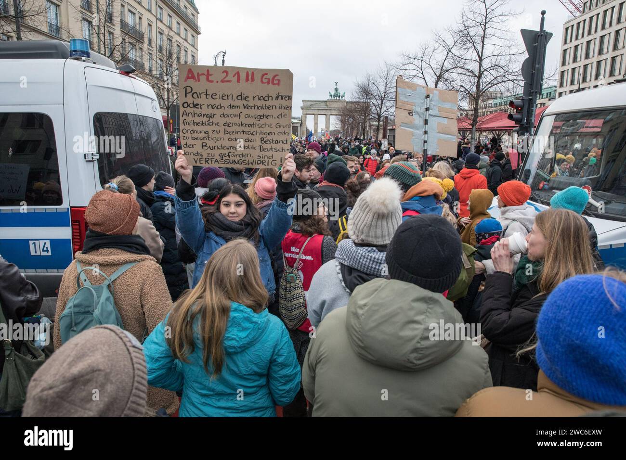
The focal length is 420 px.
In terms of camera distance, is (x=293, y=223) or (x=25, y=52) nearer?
(x=293, y=223)

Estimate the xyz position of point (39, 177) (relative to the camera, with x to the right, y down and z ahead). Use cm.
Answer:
(-282, -54, 431)

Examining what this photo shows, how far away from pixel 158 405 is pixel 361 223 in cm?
179

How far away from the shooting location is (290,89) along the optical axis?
11.3ft

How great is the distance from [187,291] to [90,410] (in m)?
1.30

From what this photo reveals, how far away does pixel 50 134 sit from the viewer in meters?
4.25

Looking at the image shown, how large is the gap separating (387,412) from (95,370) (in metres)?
1.03

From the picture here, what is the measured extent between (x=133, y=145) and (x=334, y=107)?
63341mm

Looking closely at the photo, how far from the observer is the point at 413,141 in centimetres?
568

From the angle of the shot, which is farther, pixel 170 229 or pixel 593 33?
pixel 593 33

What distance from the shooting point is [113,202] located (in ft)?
8.73

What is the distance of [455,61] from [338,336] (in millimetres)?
18366

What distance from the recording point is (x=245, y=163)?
3.51 m

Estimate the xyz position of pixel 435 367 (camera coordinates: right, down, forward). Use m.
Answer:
(0.46, 0.52, 1.59)

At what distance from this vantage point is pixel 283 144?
348 cm

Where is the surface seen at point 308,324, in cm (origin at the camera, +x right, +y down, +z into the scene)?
(-4, 73, 324)

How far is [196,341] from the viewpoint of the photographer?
6.73 ft

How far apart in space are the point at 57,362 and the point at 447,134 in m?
5.67

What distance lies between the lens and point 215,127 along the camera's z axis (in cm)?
345

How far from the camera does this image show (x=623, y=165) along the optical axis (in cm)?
496

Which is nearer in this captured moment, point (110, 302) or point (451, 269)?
point (451, 269)
